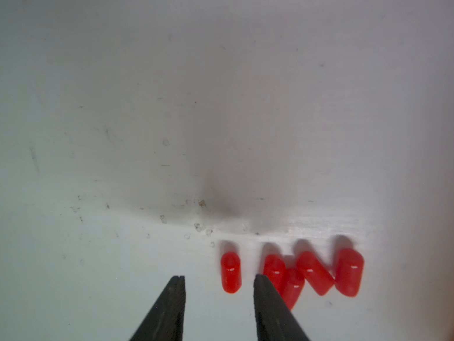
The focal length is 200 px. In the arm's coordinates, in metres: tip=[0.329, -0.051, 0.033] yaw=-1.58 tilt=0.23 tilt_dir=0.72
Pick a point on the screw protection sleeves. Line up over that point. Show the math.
Screw protection sleeves: pixel (231, 275)
Spot straight below the gripper: (225, 255)
Offset right in the image ≈ 0.003 m
Offset up in the image ≈ -0.011 m
Image right, in the arm's axes = (cos(yaw), sin(yaw)) = (cos(-1.58), sin(-1.58)) = (-0.009, -1.000)
Image up, in the arm's axes = (-sin(yaw), cos(yaw)) = (1.000, -0.009)
Move = offset right · image right + offset up · image up = 0.003 · (-0.009, -1.000) + (-0.011) · (1.000, -0.009) = (-0.011, -0.003) m
Goal = tip + move = (0.329, -0.051) + (-0.011, -0.003) = (0.318, -0.054) m
Distance to move = √((-0.011)² + (-0.003)²) = 0.011 m
Lined up before moving (within 0.02 m)? 0.011 < 0.02, so yes
